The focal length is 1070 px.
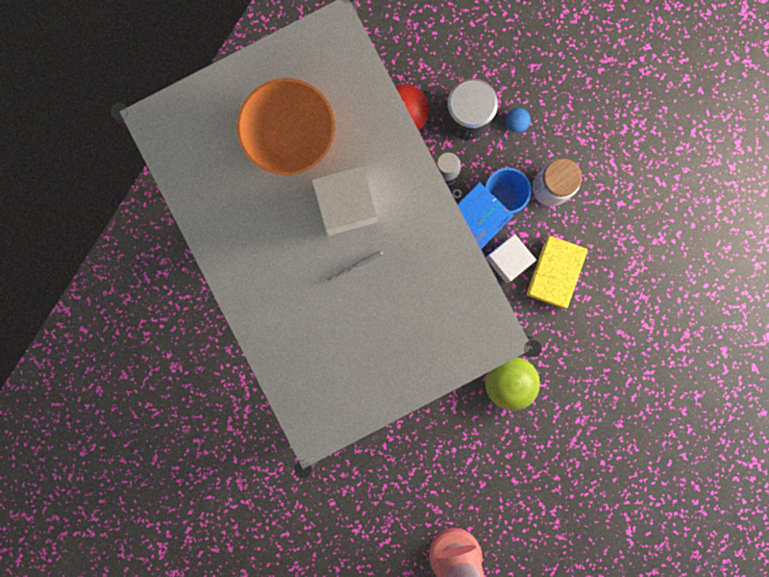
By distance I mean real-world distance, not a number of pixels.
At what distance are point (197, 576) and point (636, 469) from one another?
70.5 cm

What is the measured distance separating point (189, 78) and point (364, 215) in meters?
0.237

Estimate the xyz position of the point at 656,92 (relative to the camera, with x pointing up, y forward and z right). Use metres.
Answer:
(0.311, 1.696, 0.432)

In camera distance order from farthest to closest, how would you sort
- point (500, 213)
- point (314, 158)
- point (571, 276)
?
point (571, 276), point (500, 213), point (314, 158)

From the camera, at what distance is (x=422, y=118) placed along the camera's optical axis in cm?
163.8

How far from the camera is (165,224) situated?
1.686 meters

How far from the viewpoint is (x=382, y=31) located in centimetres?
170.0

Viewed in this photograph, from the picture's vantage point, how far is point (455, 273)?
1.079 m

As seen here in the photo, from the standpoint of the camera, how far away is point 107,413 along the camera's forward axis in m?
1.671

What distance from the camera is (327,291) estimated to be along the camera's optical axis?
1.078 m

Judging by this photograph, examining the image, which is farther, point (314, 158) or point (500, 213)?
point (500, 213)

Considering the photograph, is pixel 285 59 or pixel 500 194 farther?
pixel 500 194

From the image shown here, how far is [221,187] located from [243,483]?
2.342ft

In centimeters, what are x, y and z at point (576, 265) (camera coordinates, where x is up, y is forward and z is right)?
(3.5, 164.7, 29.6)

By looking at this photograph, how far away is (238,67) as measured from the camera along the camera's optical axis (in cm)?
108.8

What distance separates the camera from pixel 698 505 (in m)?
1.666

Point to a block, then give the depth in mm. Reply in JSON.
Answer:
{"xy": [510, 259], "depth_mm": 1632}

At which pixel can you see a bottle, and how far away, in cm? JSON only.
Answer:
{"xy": [448, 166], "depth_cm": 159.3}

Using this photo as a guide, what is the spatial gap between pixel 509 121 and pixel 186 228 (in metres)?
0.730
